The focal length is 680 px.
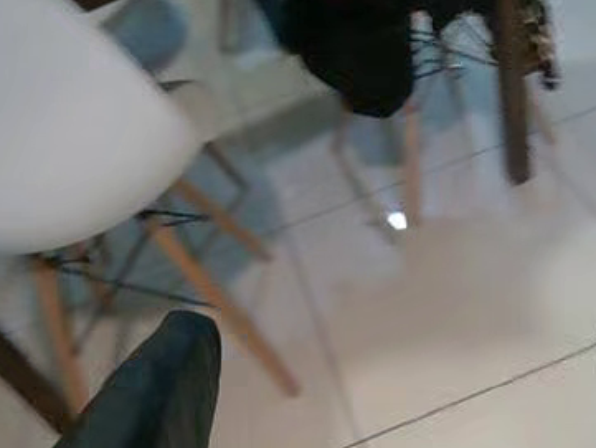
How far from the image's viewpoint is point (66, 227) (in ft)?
2.630

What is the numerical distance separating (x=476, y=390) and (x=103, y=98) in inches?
25.38

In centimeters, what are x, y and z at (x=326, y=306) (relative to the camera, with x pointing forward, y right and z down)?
(119.3, 5.1, 14.6)

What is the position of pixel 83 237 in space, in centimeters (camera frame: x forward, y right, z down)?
(83.2, -25.5, 1.6)

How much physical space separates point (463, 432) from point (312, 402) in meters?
0.242

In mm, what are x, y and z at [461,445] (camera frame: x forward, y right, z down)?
(911, 228, 308)

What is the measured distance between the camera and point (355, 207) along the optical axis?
1.382 metres

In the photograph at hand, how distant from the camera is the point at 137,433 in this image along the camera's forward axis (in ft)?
0.237

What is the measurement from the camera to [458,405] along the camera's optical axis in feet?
3.145

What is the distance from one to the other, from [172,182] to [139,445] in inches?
31.54

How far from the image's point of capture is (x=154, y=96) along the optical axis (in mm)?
756

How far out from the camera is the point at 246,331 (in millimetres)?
992

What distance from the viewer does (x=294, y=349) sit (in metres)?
1.140

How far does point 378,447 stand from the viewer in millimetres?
949

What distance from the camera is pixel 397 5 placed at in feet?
3.492
